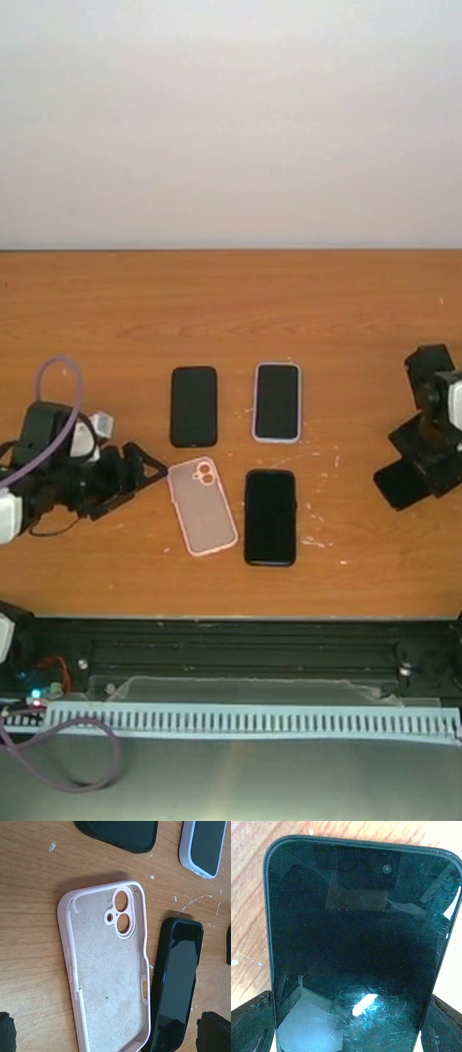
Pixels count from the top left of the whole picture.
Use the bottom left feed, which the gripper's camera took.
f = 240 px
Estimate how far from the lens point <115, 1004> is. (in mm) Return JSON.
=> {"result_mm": 201}
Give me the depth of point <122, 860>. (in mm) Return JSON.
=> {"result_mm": 185}
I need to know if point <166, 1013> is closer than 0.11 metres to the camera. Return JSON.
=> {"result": false}
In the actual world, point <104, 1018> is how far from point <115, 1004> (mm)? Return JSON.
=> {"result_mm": 15}
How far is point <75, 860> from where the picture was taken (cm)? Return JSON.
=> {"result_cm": 15.2}
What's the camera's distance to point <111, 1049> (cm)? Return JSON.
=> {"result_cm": 20.4}
